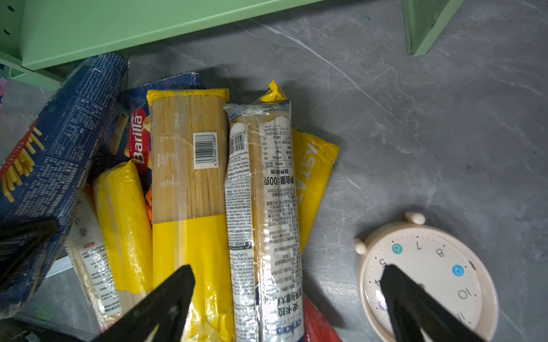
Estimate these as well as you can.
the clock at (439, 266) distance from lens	7.8in
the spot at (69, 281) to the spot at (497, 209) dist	25.5in
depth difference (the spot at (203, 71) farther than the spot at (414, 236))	4.8in
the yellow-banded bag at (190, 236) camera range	7.3in
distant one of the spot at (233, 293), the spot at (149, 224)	The spot at (149, 224)
